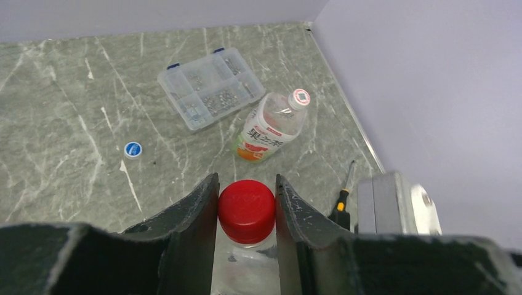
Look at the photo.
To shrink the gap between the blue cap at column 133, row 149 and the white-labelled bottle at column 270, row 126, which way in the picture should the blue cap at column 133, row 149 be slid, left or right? right
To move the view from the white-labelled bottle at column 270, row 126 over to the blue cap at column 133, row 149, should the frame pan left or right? left
